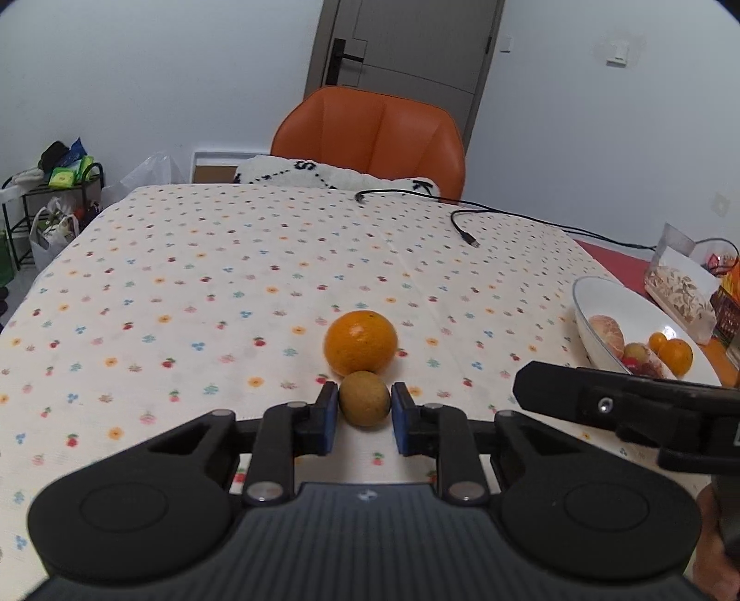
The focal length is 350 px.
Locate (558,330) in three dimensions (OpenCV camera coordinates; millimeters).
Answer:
(172, 19, 277)

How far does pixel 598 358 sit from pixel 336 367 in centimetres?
19.1

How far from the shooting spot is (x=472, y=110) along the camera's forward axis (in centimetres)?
151.7

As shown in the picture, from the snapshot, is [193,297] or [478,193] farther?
[478,193]

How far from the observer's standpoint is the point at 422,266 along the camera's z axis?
1.043ft

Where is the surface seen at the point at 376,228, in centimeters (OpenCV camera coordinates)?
(0.9, -8.9, 37.1)

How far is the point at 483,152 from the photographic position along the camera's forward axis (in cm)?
151.6

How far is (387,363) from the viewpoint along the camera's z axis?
0.183 meters

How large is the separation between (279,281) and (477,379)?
157mm

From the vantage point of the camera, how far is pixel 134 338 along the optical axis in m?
0.173

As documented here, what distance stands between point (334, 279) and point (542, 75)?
4.739ft

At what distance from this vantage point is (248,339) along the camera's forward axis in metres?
0.196

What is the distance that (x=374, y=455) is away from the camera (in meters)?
0.152

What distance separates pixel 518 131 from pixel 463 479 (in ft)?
5.166

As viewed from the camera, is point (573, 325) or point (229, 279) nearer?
point (229, 279)

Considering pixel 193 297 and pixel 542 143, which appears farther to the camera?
pixel 542 143

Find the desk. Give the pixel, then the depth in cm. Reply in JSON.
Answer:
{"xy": [185, 287], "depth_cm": 22.2}

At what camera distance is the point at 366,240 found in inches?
13.38

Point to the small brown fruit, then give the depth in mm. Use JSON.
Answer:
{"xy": [364, 398], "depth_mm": 152}
